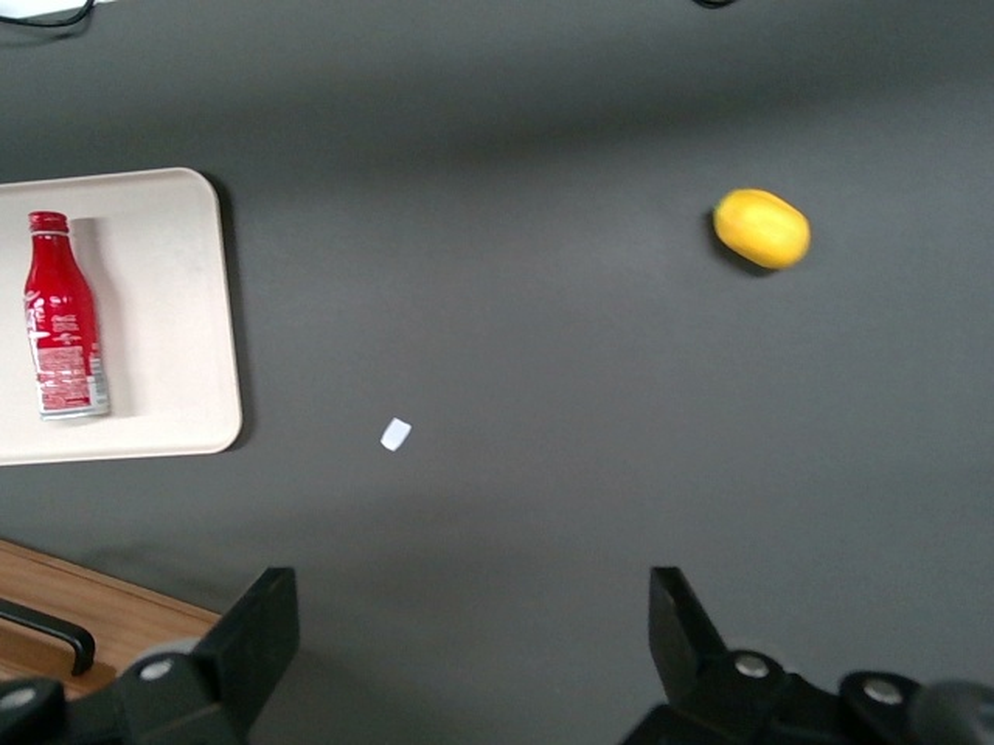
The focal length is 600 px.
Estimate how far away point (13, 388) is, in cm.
57.9
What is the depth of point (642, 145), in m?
0.53
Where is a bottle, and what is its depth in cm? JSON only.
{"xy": [59, 311], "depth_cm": 52.8}
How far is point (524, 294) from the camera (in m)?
0.55
